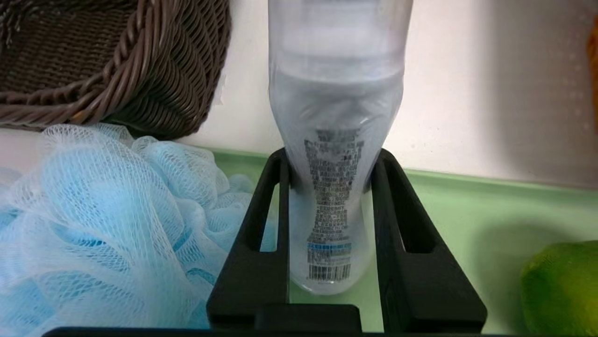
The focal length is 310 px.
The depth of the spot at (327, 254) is 13.7 cm.
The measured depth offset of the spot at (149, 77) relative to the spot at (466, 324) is 7.7 cm.
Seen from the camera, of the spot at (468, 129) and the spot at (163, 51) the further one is the spot at (468, 129).
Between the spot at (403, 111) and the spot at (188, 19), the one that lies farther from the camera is the spot at (403, 111).
